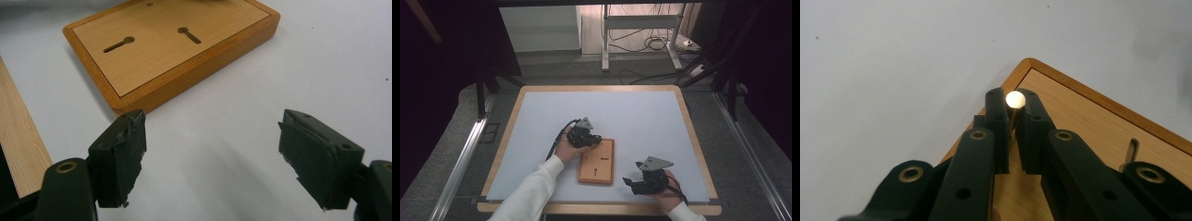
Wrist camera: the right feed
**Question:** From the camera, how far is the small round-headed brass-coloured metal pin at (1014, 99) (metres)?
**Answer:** 0.093m

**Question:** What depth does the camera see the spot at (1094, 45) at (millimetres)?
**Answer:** 189mm

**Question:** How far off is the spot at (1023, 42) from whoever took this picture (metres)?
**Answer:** 0.180m

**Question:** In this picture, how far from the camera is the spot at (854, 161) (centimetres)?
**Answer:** 11.6cm

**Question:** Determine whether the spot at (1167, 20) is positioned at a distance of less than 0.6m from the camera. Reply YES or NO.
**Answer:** YES

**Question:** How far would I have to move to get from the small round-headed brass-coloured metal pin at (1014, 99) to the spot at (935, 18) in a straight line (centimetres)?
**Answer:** 13.4cm

